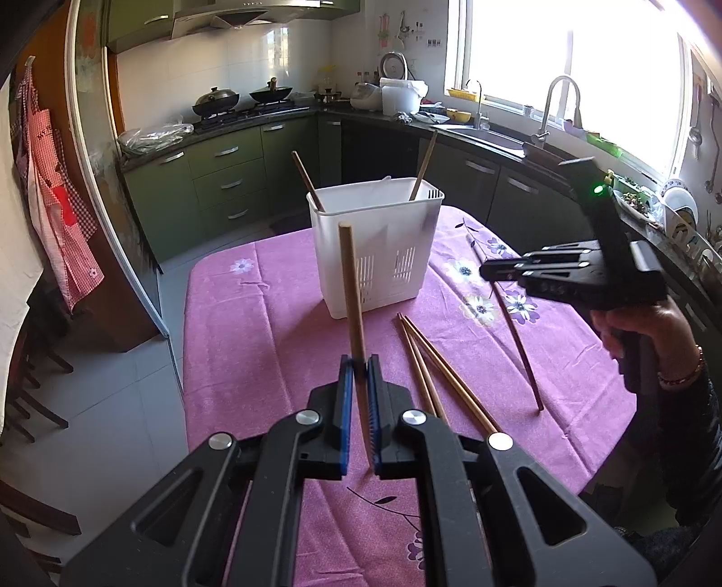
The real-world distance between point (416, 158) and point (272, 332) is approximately 108 cm.
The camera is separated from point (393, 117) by 116 cm.
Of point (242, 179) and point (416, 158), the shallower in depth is point (416, 158).
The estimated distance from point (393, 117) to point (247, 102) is 123 cm.
